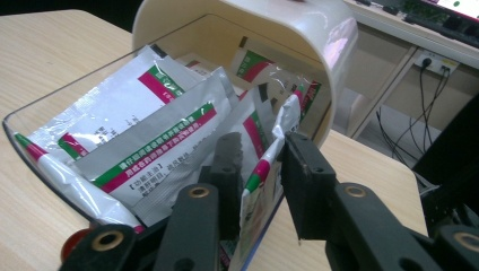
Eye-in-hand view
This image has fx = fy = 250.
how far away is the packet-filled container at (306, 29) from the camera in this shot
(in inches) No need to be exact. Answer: 4 inches.
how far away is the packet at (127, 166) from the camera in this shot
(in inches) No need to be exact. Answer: 4 inches.
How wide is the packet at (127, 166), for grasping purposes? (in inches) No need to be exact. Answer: 1 inch.
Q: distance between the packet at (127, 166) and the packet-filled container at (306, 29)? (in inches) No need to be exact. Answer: 4 inches.
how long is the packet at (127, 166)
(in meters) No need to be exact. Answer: 0.07 meters.
